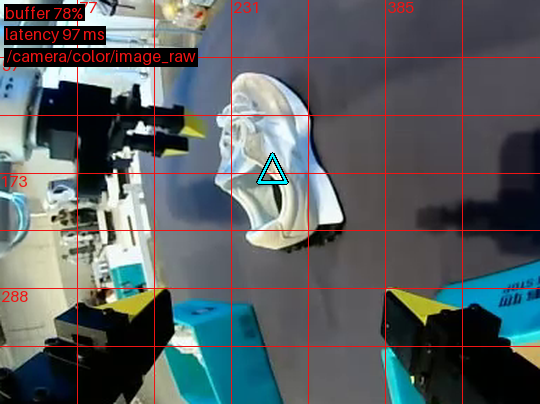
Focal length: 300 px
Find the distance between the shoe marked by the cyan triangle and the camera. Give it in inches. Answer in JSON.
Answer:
{"answer_in": 14.0}
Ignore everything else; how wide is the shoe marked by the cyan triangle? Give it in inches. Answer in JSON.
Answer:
{"answer_in": 5.6}
